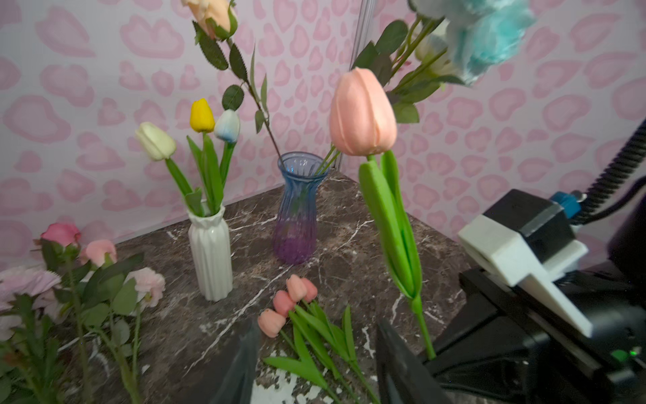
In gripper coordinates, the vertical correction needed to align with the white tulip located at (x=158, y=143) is 1 in up.
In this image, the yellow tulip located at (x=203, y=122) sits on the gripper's left.
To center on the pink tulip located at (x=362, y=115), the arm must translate right.
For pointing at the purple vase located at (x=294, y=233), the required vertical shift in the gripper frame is down.
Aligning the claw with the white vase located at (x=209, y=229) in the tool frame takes 6 in left and 4 in down.
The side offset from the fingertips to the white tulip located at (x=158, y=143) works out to 7 in left.
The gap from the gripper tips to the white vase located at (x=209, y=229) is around 12 in.
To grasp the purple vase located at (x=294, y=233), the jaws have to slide left.
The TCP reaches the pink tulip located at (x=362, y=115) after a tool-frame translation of 1 in right, 3 in up and 2 in forward.
